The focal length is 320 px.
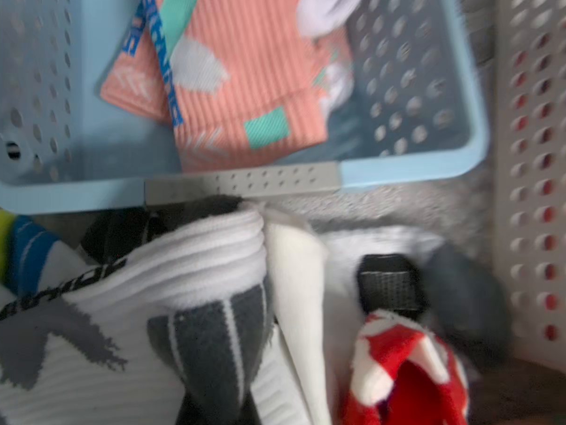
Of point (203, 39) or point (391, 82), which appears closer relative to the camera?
point (203, 39)

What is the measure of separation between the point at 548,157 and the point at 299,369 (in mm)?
192

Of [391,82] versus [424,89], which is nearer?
[424,89]

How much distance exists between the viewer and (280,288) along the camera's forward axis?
109 millimetres

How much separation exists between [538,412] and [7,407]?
0.285m

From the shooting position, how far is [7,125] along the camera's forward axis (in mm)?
114

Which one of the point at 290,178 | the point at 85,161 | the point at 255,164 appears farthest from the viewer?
the point at 85,161

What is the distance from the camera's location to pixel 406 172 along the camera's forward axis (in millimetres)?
141

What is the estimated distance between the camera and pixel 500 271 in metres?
0.231

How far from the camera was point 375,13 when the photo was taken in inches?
8.41

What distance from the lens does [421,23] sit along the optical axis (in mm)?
177

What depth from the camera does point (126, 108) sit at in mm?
191

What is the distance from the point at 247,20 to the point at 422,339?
0.514 feet

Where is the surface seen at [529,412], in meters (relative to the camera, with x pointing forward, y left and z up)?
(0.220, -0.144, -0.113)

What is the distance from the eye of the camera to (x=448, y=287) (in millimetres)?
208

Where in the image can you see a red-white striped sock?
(407,392)

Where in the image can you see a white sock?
(80,392)

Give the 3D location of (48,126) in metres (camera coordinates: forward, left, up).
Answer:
(0.146, 0.123, 0.042)

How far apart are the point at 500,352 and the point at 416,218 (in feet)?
0.271
